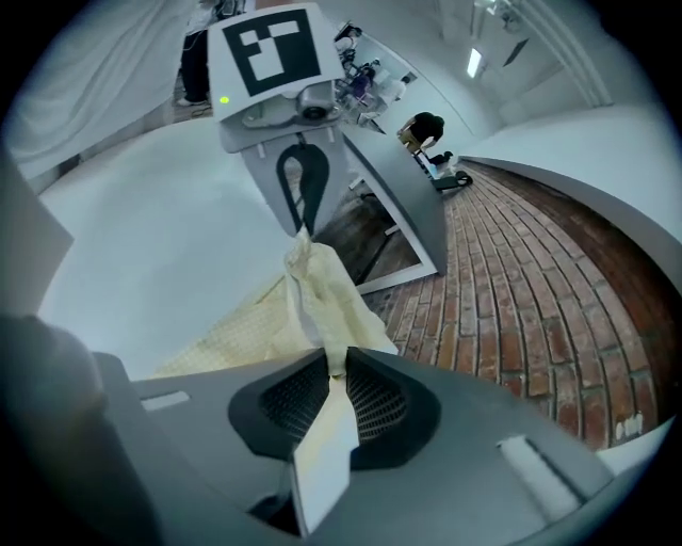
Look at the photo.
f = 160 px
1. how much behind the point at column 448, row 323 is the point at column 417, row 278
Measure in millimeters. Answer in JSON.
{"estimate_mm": 329}
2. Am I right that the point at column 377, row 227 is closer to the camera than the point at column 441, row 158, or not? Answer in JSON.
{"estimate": true}
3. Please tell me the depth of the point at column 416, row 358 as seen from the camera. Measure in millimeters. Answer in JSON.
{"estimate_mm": 435}
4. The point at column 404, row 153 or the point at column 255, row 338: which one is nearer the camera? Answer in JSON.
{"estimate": "point at column 255, row 338"}
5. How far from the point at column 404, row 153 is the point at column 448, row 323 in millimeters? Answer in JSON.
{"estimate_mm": 1264}
